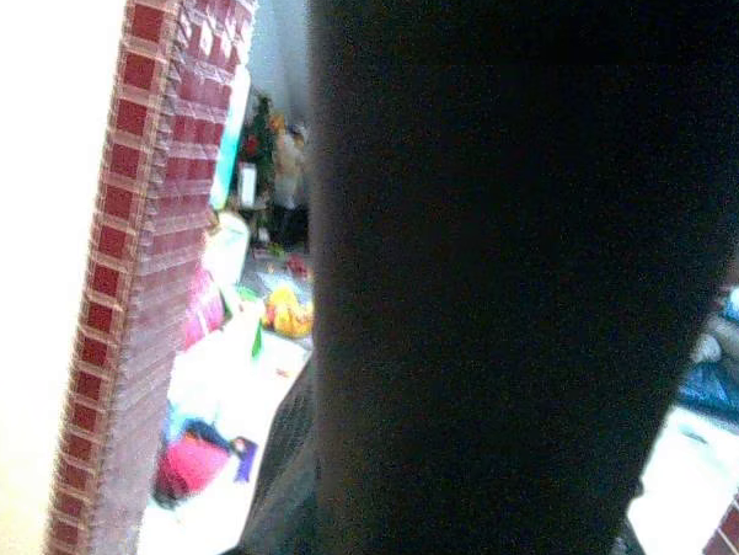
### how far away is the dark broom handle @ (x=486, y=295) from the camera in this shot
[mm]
57 mm or so.

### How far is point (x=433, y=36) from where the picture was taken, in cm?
Roughly 5.1 cm from the viewpoint.

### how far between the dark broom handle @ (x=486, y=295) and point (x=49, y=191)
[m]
Just about 0.658 m.

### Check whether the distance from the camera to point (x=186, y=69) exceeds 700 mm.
nope

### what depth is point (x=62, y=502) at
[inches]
27.1 in or so.

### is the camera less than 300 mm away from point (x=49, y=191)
nope

